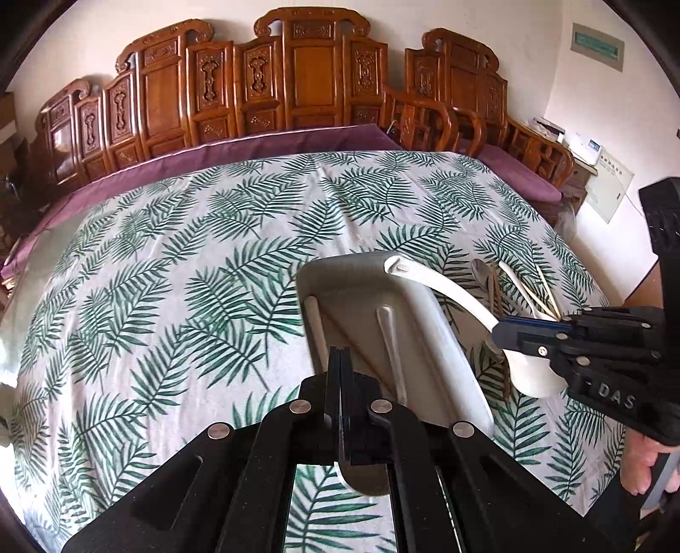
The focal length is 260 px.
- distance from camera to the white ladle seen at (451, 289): 0.162 metres.
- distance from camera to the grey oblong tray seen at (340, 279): 0.271 metres.
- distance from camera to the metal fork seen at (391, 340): 0.256 metres.
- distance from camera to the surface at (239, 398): 0.210 metres.
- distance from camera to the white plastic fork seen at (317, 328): 0.254 metres.
